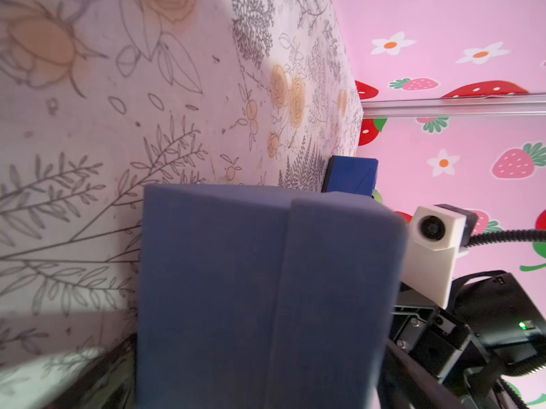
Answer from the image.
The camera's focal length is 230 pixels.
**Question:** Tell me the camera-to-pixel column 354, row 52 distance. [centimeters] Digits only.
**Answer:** 41.8

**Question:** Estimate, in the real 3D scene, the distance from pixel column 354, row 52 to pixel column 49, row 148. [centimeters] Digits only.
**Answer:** 47.1

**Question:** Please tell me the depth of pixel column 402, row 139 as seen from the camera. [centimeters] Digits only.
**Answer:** 65.1

